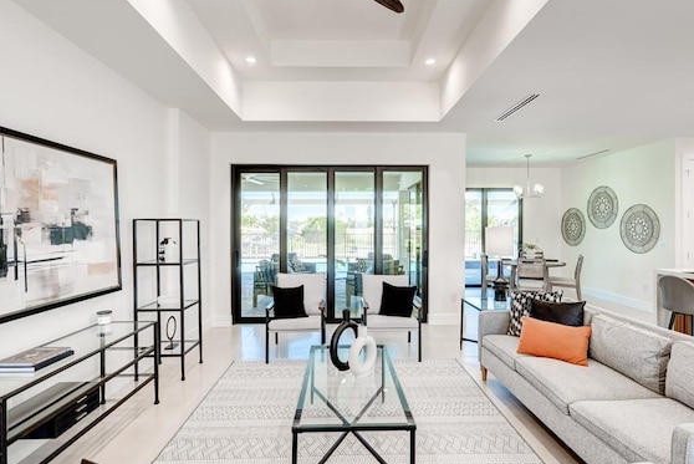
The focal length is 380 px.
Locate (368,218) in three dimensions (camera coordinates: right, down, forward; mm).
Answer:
(320, -198, 5597)

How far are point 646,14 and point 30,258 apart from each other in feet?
13.3

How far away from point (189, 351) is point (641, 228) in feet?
23.4

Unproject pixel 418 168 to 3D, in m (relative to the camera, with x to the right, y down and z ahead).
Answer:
(1.03, -0.91, 5.50)

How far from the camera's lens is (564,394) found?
86.9 inches

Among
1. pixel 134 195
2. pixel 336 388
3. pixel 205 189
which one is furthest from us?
pixel 205 189

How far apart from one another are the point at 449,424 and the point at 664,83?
3632 millimetres

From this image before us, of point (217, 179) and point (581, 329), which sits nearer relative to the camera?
point (581, 329)

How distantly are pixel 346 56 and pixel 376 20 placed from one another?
1.96 ft

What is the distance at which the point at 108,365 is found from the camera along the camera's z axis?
327 centimetres

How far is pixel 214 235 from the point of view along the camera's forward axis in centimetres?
547

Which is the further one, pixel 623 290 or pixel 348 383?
pixel 623 290

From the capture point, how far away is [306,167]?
5.52 m

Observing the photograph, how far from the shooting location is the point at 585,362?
2623mm

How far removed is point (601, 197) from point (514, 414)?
244 inches

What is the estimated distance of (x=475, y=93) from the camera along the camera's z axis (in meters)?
3.80

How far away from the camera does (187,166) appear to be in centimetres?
459

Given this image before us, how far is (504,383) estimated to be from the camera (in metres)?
2.94

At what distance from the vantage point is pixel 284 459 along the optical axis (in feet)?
7.59

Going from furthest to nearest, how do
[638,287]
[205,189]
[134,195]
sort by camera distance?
[638,287], [205,189], [134,195]

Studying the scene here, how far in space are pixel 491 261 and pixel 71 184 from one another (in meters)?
7.87

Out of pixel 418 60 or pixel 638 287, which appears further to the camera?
pixel 638 287

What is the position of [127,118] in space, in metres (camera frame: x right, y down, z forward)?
(-1.98, -1.02, 3.53)
